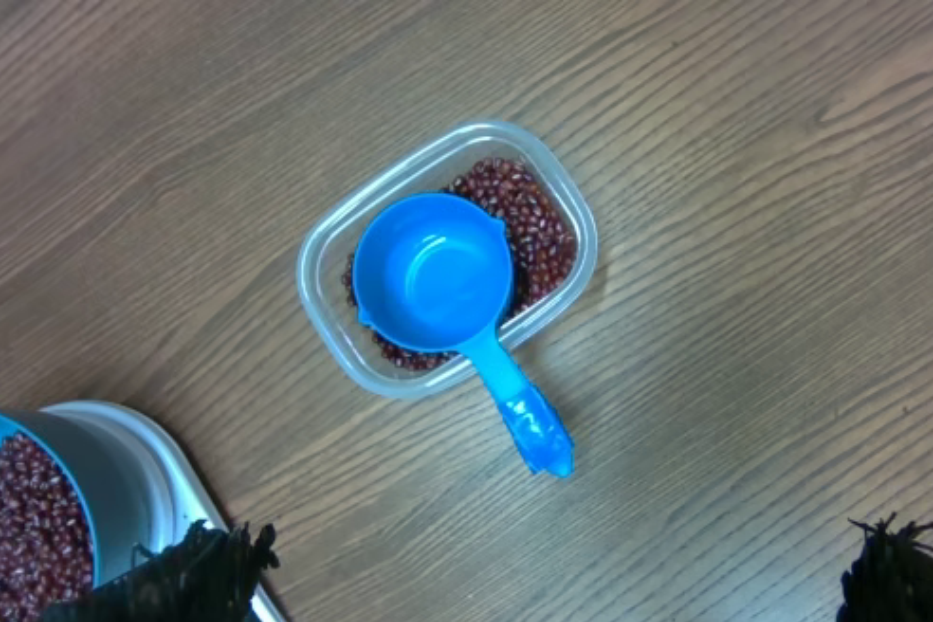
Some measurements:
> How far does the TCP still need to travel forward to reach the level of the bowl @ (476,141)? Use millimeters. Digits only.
290
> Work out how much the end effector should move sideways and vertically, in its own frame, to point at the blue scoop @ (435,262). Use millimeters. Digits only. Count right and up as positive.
[-77, -43]
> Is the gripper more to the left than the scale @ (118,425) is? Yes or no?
No.
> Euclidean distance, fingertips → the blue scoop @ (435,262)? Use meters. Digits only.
0.301
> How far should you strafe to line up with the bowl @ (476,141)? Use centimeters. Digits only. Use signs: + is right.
-4.8
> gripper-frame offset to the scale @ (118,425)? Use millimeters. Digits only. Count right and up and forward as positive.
[-284, -143, 259]
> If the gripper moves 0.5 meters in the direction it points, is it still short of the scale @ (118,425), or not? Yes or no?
No.
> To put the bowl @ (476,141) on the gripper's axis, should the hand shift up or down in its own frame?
up
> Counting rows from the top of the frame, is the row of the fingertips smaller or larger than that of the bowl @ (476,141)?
Larger.
